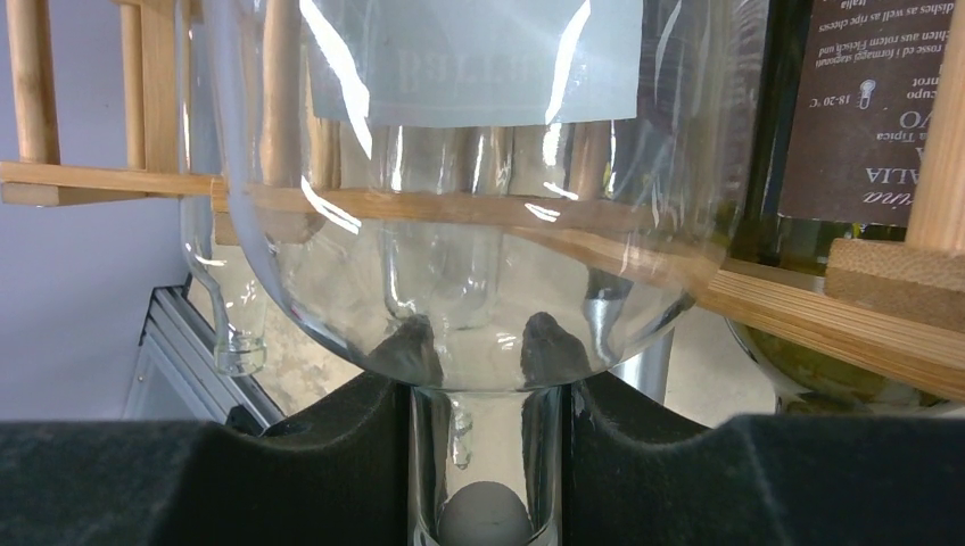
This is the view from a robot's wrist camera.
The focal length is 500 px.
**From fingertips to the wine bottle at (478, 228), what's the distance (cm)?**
Roughly 7.6 centimeters.

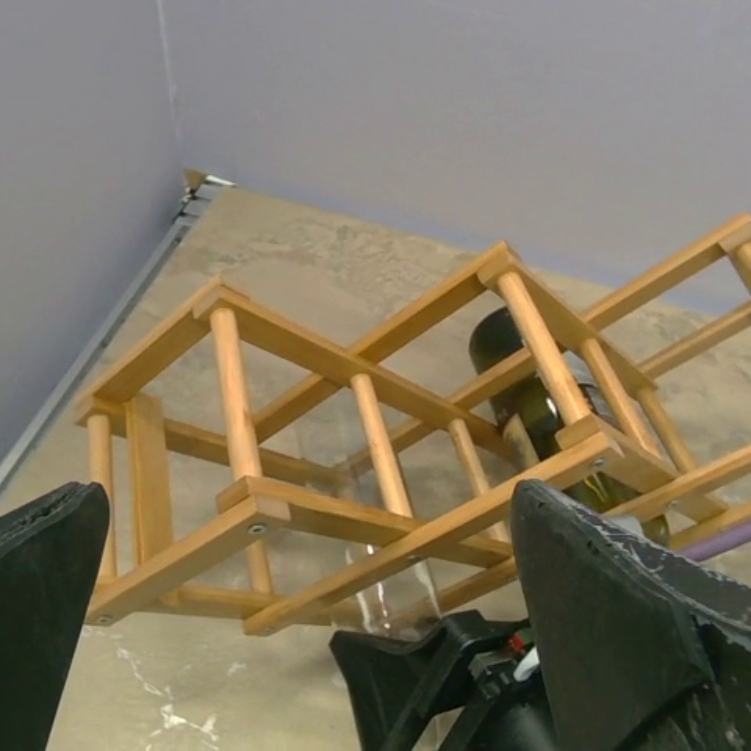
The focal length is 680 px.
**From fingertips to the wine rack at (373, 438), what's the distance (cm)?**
Roughly 22.4 centimeters.

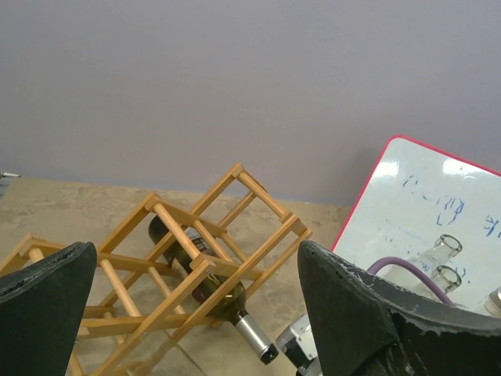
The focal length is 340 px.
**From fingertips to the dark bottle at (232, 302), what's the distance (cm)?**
Roughly 38.8 centimeters.

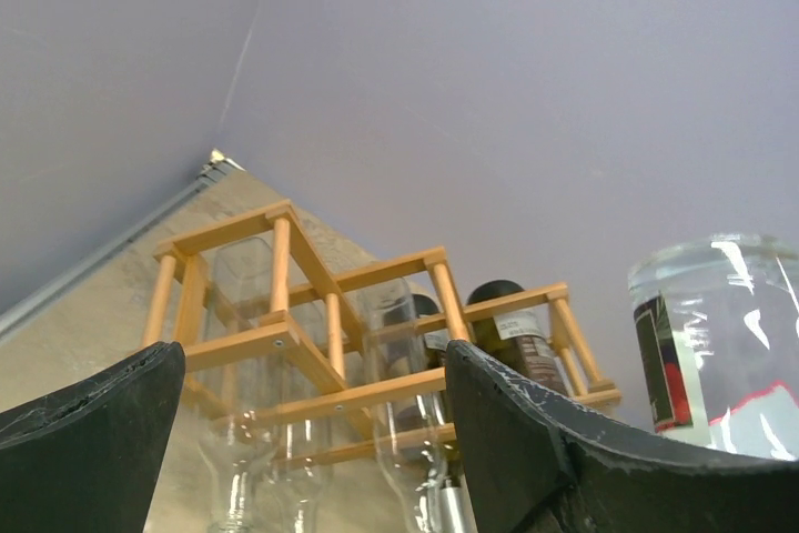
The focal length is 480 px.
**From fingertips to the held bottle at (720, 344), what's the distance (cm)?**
Roughly 26.1 centimeters.

